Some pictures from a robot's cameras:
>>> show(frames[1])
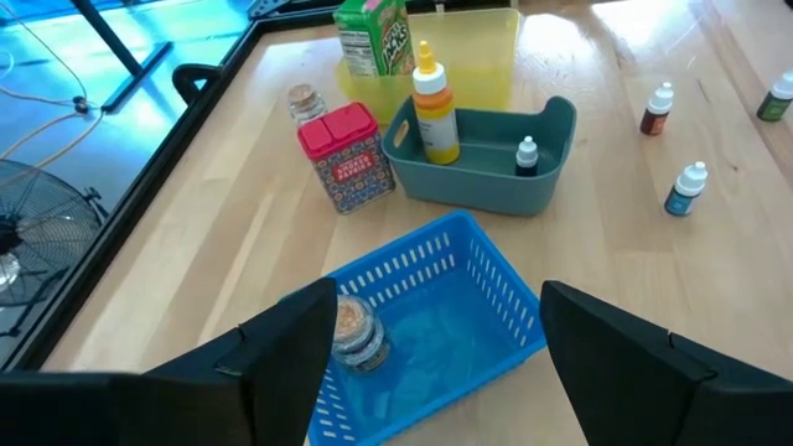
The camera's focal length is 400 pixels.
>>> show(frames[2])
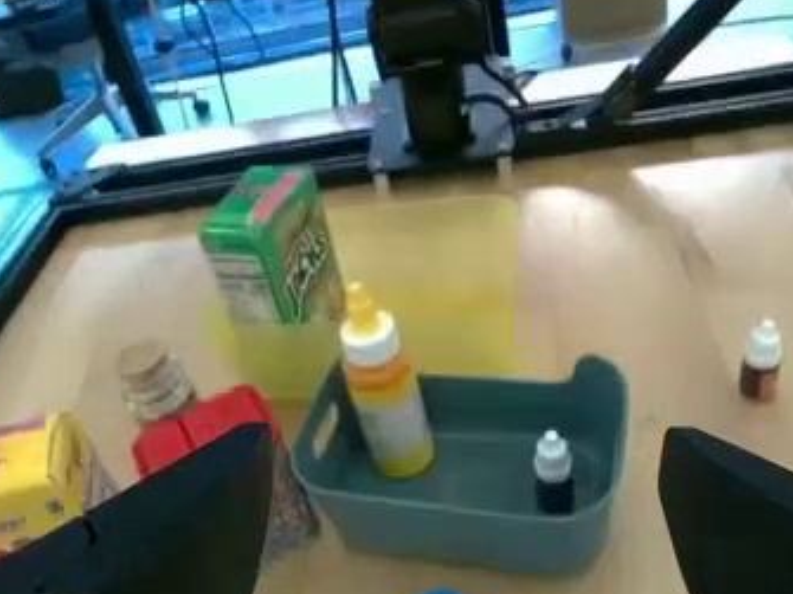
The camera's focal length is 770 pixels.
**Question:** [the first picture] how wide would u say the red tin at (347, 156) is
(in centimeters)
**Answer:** 6.0cm

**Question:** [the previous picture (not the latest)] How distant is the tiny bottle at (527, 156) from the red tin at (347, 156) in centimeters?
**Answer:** The distance is about 15.3cm.

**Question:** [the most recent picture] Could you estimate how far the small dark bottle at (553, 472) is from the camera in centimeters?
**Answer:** I'd say 36.6cm.

